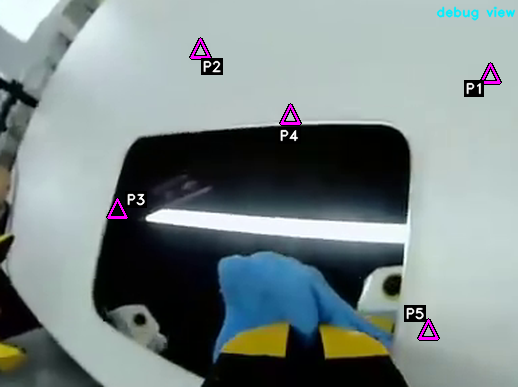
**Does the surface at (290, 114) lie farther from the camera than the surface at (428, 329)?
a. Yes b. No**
a

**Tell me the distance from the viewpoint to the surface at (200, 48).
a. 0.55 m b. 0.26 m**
b

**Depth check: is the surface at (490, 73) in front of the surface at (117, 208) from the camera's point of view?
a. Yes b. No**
a

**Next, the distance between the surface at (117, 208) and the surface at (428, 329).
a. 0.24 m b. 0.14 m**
a

